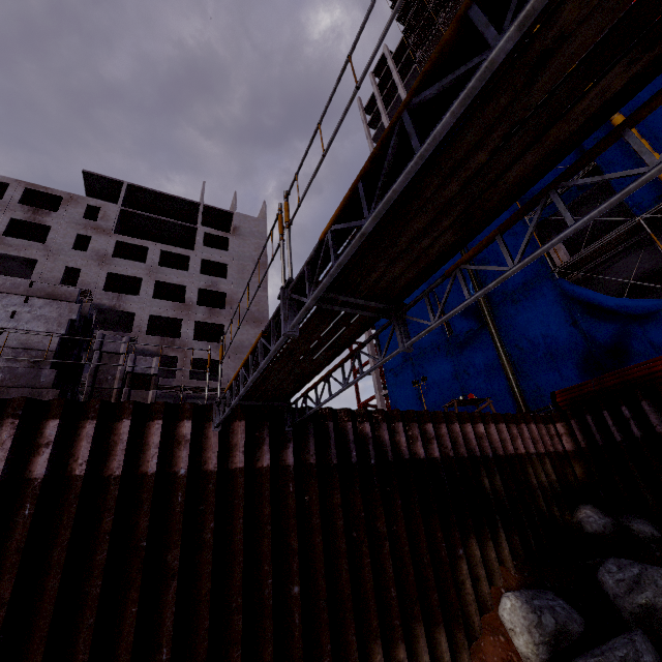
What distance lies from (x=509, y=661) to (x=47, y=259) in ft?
127

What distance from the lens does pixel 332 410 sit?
7.79 m

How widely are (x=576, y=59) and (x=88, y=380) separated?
773 cm

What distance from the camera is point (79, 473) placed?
17.0ft

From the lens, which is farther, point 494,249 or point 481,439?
point 494,249

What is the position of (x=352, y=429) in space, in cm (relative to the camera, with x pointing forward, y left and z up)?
(771, -49, -230)

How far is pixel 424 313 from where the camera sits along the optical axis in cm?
2667

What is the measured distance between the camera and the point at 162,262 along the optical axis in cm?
3716

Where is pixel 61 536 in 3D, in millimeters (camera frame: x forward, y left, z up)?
(4758, 3873, -2951)

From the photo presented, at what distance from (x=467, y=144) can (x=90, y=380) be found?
7058 mm

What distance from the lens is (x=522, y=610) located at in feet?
21.2

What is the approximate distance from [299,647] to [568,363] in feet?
56.8

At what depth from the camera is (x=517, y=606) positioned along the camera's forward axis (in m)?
6.54

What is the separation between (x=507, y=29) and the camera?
1342 millimetres

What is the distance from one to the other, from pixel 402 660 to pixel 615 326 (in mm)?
16148

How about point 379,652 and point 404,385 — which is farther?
point 404,385

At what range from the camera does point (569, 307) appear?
1708 centimetres

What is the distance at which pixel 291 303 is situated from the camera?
11.1 feet

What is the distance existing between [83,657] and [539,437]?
11847 millimetres

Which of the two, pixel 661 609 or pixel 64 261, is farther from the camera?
pixel 64 261

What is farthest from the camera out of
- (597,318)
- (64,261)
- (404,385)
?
(64,261)

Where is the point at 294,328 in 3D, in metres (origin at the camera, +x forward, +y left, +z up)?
(3.23, 0.36, 0.03)

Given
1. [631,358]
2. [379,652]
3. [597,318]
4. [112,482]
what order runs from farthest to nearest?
[597,318] → [631,358] → [379,652] → [112,482]
